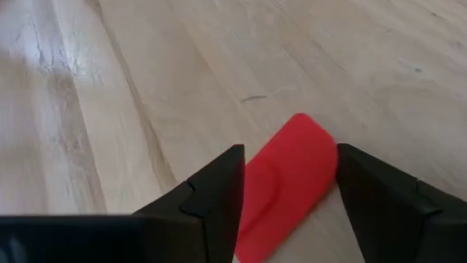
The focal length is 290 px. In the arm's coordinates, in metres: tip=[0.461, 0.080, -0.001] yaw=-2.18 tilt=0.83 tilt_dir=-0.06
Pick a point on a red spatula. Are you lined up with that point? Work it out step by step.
Red spatula: at (287, 171)
Where the gripper would land if it went straight down: (289, 154)
Offset right in the image ≈ 0.001 m
Offset up in the image ≈ -0.007 m
Image right, in the arm's axes = (cos(yaw), sin(yaw)) = (cos(-2.18), sin(-2.18)) = (-0.572, -0.820)
Image up, in the arm's axes = (-sin(yaw), cos(yaw)) = (0.820, -0.572)
Move = offset right * image right + offset up * image up = 0.001 * (-0.572, -0.820) + (-0.007) * (0.820, -0.572) = (-0.006, 0.003) m
New position = tip + move = (0.461, 0.080) + (-0.006, 0.003) = (0.455, 0.083) m
Length of the move = sqrt((-0.006)^2 + 0.003^2) = 0.007 m
Lined up (within 0.02 m)? 0.007 < 0.02, so yes
